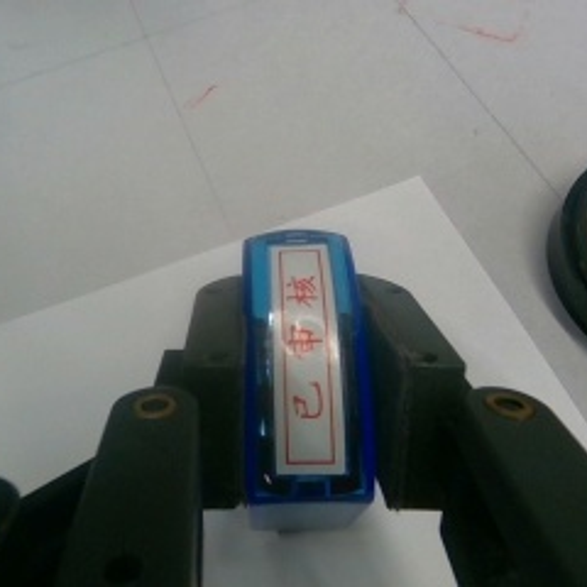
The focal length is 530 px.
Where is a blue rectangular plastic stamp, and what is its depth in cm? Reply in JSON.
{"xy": [306, 390], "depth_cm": 8.5}
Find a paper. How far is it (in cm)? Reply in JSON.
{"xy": [45, 370], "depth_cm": 14.5}
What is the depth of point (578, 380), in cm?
13.0
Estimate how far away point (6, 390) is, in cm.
14.4
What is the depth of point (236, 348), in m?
0.081
